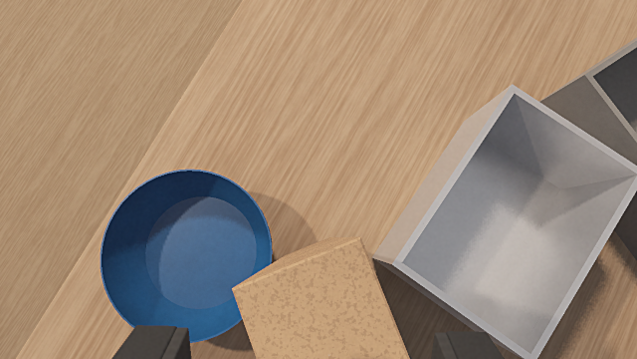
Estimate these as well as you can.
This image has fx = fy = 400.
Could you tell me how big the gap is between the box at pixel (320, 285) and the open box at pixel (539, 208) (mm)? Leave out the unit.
31
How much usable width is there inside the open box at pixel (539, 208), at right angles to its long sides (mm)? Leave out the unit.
108
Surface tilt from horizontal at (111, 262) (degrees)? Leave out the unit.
78
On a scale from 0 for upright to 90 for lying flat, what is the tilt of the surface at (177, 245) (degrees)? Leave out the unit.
90
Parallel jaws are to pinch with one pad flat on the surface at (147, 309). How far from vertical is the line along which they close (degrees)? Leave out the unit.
64
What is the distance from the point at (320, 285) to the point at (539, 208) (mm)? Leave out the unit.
336
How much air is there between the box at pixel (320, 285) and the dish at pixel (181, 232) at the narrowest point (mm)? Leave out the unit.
8
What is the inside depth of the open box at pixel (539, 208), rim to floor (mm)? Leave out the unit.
94
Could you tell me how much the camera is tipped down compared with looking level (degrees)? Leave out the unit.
82
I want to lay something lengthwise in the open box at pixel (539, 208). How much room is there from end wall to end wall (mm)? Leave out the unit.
155
